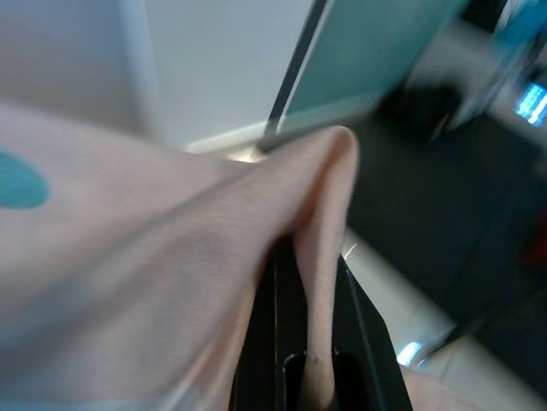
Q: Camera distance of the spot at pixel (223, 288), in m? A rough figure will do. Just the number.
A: 0.07
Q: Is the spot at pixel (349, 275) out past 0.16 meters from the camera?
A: No.
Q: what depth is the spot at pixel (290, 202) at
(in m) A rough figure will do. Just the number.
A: 0.07
